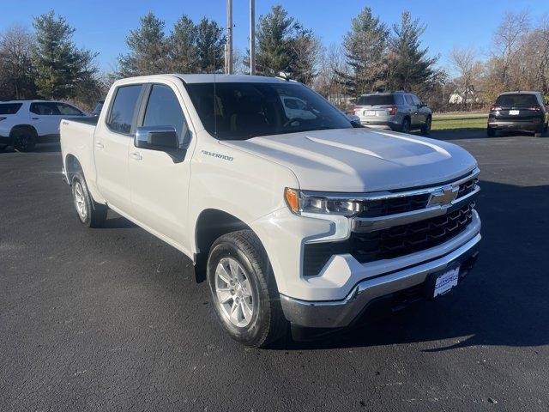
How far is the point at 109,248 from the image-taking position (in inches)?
224

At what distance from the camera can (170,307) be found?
13.6ft

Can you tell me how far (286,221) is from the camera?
284cm

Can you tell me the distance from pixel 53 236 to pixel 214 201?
369cm

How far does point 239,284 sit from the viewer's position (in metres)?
3.40

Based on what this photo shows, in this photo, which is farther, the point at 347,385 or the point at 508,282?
the point at 508,282

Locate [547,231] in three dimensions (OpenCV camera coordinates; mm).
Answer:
(3419, 317, 6117)

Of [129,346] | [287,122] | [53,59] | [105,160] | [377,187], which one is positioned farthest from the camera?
[53,59]

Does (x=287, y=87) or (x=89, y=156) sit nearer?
(x=287, y=87)

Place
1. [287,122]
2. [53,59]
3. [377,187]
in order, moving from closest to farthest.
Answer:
[377,187]
[287,122]
[53,59]

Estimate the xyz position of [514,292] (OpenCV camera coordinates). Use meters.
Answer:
(2.12, 0.76, 4.32)

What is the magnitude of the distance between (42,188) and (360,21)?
41336 millimetres

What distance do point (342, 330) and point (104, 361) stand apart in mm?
1621

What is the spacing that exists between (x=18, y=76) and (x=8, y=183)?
3367cm

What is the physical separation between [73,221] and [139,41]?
38.8 metres

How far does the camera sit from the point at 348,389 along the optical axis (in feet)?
9.82

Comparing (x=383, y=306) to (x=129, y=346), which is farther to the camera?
(x=129, y=346)

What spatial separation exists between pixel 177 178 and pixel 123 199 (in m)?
1.39

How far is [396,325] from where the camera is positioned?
3764mm

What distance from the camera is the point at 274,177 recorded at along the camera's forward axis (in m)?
2.95

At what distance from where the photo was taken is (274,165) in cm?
299

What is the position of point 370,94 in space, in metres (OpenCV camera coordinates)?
(3.56, -4.13, 18.19)

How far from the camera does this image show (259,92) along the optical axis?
449 cm
